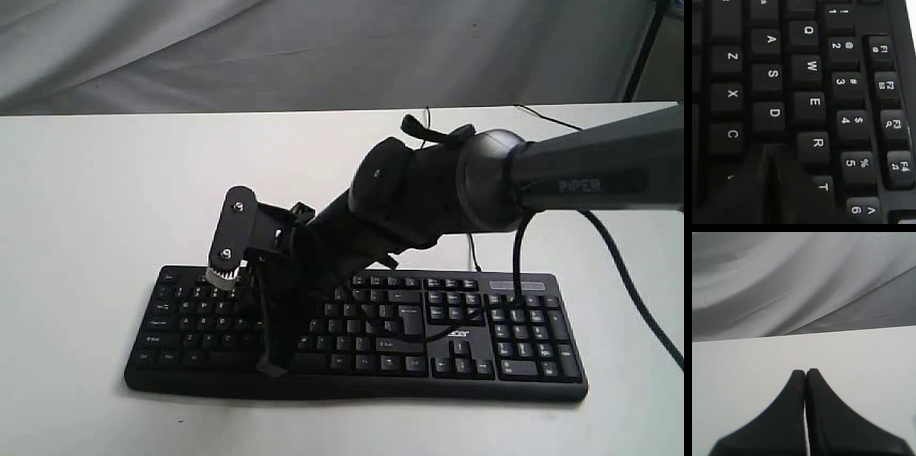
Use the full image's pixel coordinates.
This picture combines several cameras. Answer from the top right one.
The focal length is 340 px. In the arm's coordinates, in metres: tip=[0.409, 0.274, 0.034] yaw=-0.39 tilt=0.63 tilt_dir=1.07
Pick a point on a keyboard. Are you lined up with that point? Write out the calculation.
Keyboard: at (732, 45)
Spot straight below the gripper: (763, 188)
Offset right in the image ≈ -0.015 m
Offset up in the image ≈ 0.066 m
Image right, in the arm's axes = (cos(yaw), sin(yaw)) = (cos(-0.39), sin(-0.39)) = (0.925, -0.380)
Image up, in the arm's axes = (-sin(yaw), cos(yaw)) = (0.380, 0.925)
Move = offset right * image right + offset up * image up = -0.015 * (0.925, -0.380) + 0.066 * (0.380, 0.925) = (0.011, 0.067) m
Target = tip + move = (0.409, 0.274) + (0.011, 0.067) = (0.420, 0.341) m
Length of the move = sqrt(0.011^2 + 0.067^2) = 0.068 m
Lined up (within 0.02 m)? 0.068 >= 0.02, so no
